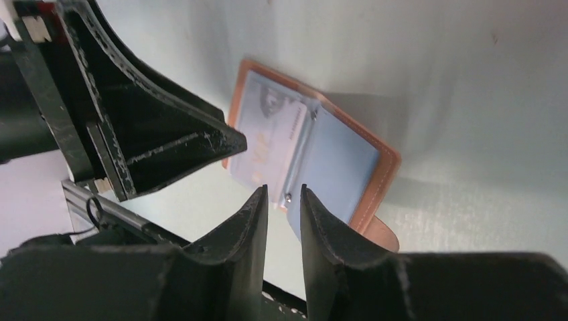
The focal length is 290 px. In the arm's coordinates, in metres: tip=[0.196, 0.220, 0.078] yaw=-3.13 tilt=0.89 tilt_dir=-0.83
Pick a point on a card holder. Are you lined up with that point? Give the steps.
Card holder: pixel (312, 148)
Going straight down, the gripper lands at: (345, 164)
Gap right in the image ≈ -0.028 m
Gap up in the image ≈ 0.007 m
Image right, in the arm's axes = (cos(yaw), sin(yaw)) = (cos(-3.13), sin(-3.13)) = (-1.000, -0.012)
Image up, in the arm's axes = (-sin(yaw), cos(yaw)) = (0.012, -1.000)
Move = gap right × image right + gap up × image up = -0.028 × (-1.000, -0.012) + 0.007 × (0.012, -1.000) = (0.028, -0.007) m
New position = tip + move = (0.196, 0.220) + (0.028, -0.007) = (0.224, 0.213) m
Length of the move = √(0.028² + (-0.007)²) = 0.029 m
Lined up (within 0.02 m)? 0.029 ≥ 0.02, so no
